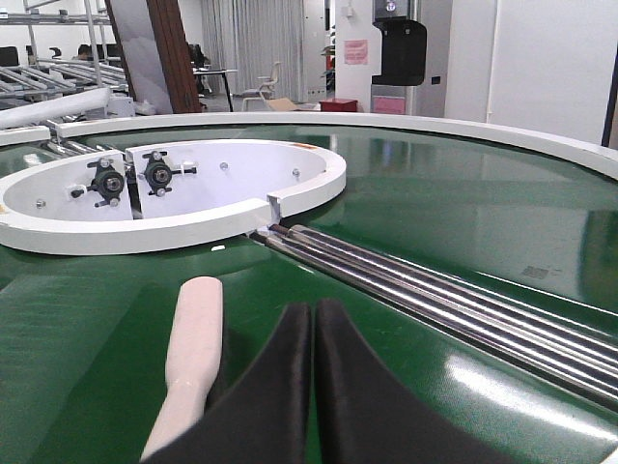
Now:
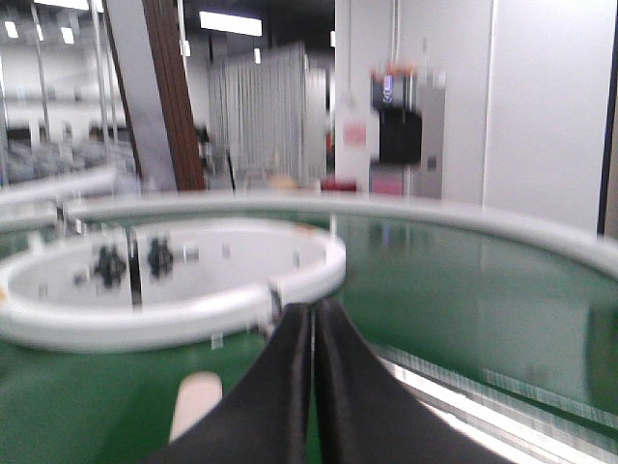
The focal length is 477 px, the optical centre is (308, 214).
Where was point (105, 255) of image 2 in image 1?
[102, 172]
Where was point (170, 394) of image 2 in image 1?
[171, 296]
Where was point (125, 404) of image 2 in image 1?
[127, 305]
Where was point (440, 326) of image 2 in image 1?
[439, 231]
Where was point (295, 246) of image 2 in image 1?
[295, 161]
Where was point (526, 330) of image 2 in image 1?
[525, 232]
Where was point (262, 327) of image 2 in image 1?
[261, 233]
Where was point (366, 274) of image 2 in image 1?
[366, 186]
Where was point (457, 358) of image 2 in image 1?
[454, 259]
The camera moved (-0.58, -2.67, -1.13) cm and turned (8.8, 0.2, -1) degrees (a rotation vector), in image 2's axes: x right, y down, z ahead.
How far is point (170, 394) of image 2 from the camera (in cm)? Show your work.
In image 1: (171, 296)
Lens distortion: small
With the camera's turn undone = (171, 296) rotated by (-8.8, -0.2, 1) degrees = (162, 372)
Parallax in y = 372 - 394 = -22 px
Pixels from centre = 372 - 214 = 158 px
Depth = (focal length · move down - pixels from centre · move ahead) / parallax = (477 · (-2.67) - 158 · (-1.13)) / (-22) = (-1273.59 - (-178.54)) / (-22) = -1095.05 / (-22) = 49.8 cm
